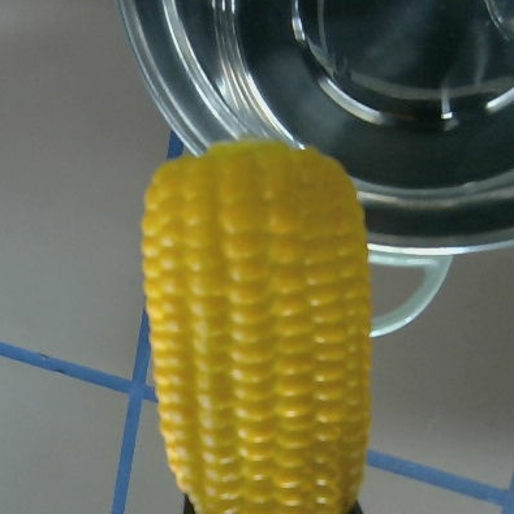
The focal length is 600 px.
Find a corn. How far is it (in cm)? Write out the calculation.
Location: (257, 241)
Opposite edges: (156, 384), (368, 377)
Span in pixels = √((368 − 156)² + (384 − 377)²) = 212 px
Real span ≈ 4.7 cm
Depth = focal length × real span ÷ span in pixels = 600 × 4.7 ÷ 212 = 13.3 cm
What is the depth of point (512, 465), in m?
0.338
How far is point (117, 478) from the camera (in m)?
0.417
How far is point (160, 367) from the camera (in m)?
0.132
